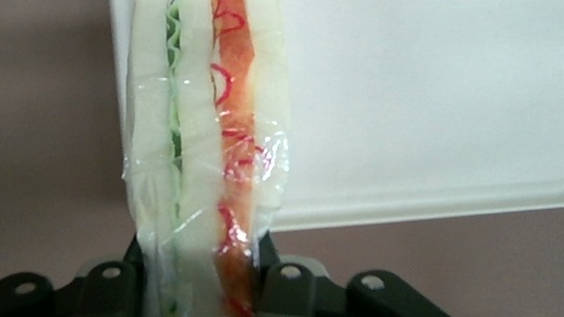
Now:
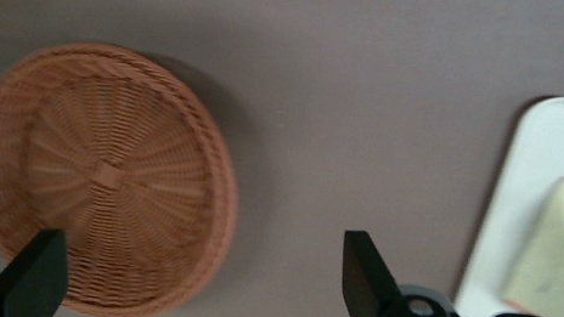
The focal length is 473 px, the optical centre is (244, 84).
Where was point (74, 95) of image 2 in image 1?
out of view
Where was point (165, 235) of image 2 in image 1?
out of view
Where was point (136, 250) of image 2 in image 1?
out of view
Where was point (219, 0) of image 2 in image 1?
out of view
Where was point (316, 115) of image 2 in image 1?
out of view
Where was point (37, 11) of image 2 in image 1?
out of view
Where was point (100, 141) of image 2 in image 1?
out of view
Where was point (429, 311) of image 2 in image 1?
on the gripper
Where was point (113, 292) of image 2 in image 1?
out of view
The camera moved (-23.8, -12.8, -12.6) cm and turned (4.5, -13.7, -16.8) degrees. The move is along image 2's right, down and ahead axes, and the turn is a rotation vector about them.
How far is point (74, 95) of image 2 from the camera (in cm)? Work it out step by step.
In image 1: out of view, so can't triangulate
Estimated depth: about 50.5 cm
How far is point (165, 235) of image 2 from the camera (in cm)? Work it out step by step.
In image 1: out of view, so can't triangulate
Estimated depth: about 51.4 cm
